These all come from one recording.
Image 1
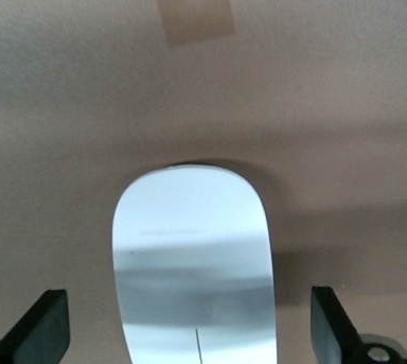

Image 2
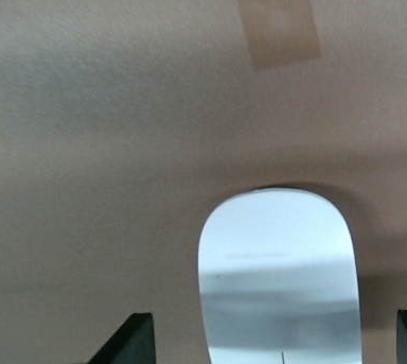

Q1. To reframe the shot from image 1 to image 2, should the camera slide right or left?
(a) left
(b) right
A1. a

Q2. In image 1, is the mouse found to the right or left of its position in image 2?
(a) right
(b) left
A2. b

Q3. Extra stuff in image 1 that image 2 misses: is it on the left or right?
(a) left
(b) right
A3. b

